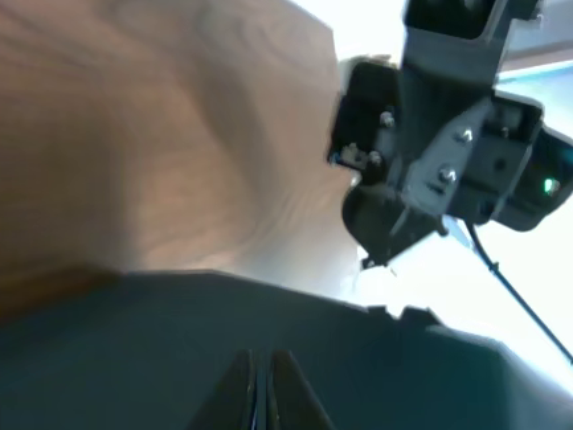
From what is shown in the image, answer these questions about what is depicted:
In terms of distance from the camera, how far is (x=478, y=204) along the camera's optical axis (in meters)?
0.230

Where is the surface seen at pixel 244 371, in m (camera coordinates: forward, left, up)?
(0.079, 0.008, -0.029)

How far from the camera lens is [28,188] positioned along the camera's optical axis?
259 millimetres

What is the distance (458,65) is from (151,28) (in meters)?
0.284

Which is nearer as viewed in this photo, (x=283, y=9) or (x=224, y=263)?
(x=224, y=263)

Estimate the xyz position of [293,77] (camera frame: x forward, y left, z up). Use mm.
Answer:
(704, -10, 224)

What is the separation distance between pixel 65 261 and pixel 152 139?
0.450ft

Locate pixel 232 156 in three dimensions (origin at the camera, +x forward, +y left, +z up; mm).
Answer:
(501, 64, 68)

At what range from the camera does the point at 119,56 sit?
0.340 m

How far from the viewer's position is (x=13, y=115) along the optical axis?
0.831 feet

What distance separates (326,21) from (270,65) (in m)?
0.336

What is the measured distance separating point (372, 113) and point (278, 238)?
0.384m

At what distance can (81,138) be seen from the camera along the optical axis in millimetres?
299

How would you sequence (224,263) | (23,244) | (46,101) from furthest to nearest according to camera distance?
(224,263) → (46,101) → (23,244)

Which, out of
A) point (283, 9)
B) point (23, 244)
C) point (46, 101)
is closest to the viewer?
point (23, 244)

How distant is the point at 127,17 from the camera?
35.1cm

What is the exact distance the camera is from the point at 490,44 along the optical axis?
0.199 meters

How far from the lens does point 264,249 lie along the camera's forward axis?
22.23 inches

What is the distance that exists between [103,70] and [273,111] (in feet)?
1.059

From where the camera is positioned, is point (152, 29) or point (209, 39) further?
point (209, 39)

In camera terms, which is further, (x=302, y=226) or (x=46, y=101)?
(x=302, y=226)

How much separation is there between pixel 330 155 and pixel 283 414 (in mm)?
220

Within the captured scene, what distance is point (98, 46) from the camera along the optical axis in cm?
32.0
